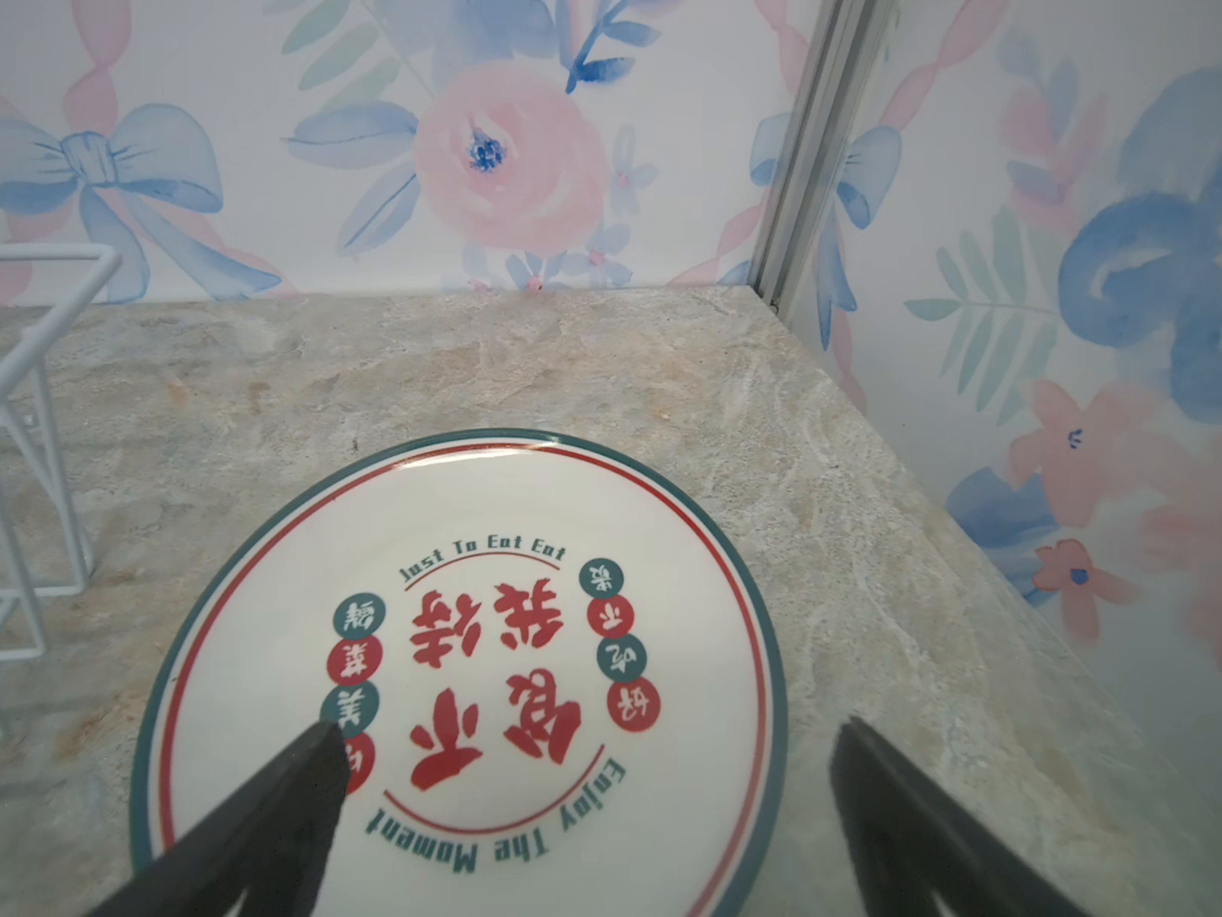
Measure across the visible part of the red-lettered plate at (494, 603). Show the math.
Physical size ≈ 19.8 cm
Edges: (161, 671), (781, 673)
Size in the image = √((781 - 161)² + (673 - 671)²) = 620 px
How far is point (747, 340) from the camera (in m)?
0.38
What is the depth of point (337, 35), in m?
0.32
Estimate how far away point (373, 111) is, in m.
0.35
